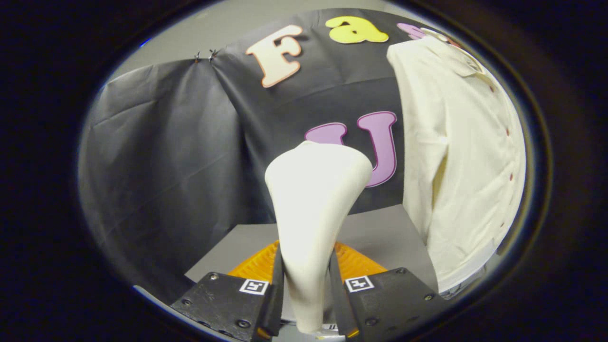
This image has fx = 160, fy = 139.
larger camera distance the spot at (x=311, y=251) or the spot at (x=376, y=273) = the spot at (x=311, y=251)
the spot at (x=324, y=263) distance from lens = 100 mm
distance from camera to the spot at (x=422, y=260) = 140 mm
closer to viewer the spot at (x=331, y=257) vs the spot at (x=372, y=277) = the spot at (x=372, y=277)
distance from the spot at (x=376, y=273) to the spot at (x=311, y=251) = 50 mm
